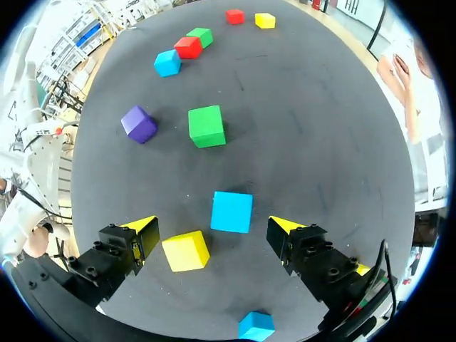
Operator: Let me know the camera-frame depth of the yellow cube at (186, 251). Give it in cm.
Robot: 10.7 cm.
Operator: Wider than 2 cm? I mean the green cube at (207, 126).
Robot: Yes.
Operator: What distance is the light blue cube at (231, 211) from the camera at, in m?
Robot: 0.111 m.
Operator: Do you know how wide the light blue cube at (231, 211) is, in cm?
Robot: 3.1 cm.
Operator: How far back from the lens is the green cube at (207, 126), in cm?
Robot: 12.9 cm.
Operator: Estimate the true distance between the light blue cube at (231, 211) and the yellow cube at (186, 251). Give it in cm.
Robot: 5.1 cm.
